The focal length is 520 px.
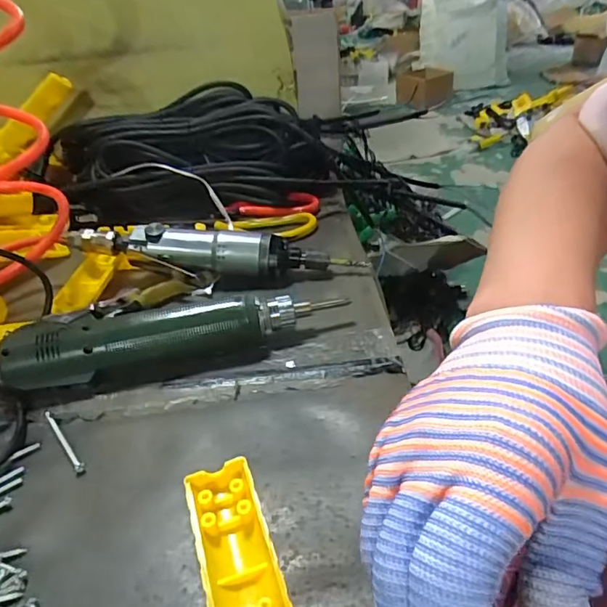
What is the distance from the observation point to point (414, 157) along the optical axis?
2.761 m

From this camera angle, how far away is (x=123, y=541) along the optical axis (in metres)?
0.275

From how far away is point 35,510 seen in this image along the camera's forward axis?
29.3cm

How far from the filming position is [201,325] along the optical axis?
380 millimetres

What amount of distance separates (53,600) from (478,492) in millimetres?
220

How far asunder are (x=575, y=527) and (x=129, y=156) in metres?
0.552

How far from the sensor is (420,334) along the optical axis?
5.083 ft

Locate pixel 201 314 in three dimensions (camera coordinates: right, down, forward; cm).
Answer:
(-7.5, 0.8, 38.4)

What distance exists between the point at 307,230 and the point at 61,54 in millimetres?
374

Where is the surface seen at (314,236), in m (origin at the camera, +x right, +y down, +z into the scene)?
(0.012, -0.070, 0.546)

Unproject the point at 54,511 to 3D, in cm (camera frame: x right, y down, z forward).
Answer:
(-14.0, 11.7, 29.2)

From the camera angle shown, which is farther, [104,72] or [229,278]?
[104,72]

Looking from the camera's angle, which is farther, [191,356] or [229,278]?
[229,278]

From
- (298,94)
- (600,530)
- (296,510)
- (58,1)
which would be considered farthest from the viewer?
(298,94)

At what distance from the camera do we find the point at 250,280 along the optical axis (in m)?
0.474

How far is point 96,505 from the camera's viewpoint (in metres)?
0.293

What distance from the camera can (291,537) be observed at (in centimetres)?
26.6

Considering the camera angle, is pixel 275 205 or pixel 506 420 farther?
pixel 275 205

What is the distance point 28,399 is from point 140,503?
0.425 feet

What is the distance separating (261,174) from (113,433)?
0.323 meters

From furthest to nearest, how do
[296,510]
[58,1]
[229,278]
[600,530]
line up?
[58,1], [229,278], [296,510], [600,530]

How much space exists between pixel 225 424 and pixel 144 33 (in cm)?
50.0

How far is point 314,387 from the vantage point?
35.9 centimetres
